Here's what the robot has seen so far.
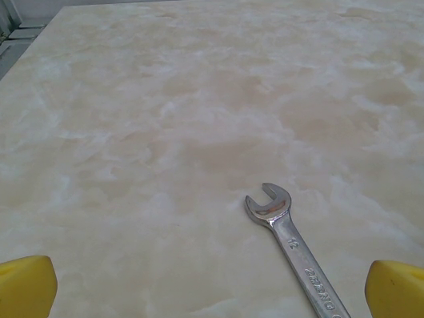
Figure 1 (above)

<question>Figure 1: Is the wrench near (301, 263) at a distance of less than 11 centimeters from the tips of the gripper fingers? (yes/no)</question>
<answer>yes</answer>
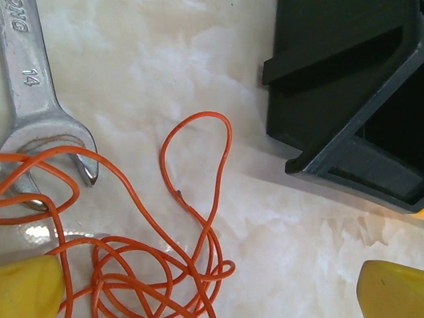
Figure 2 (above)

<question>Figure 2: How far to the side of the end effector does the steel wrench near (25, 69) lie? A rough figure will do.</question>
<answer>left: 6 centimeters</answer>
